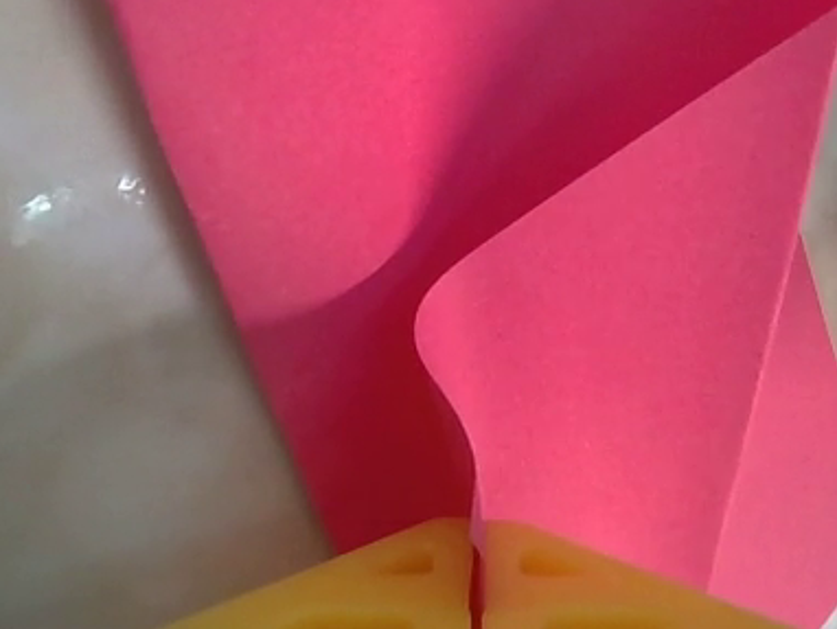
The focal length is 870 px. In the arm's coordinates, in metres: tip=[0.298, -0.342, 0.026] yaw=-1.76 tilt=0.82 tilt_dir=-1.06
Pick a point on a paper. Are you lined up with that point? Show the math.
Paper: at (509, 42)
Spot straight below the gripper: (426, 539)
Offset right in the picture: about 0.011 m
Offset up in the picture: about 0.060 m
Picture right, in the arm's axes = (cos(yaw), sin(yaw)) = (cos(-1.76), sin(-1.76)) = (-0.188, -0.982)
Picture up, in the arm's axes = (-sin(yaw), cos(yaw)) = (0.982, -0.188)
Move = offset right * picture right + offset up * picture up = 0.011 * (-0.188, -0.982) + 0.060 * (0.982, -0.188) = (0.057, -0.022) m
Goal = tip + move = (0.298, -0.342) + (0.057, -0.022) = (0.355, -0.364) m
Distance to move = sqrt(0.057^2 + (-0.022)^2) = 0.061 m
Lined up (within 0.02 m)? 0.061 >= 0.02, so no
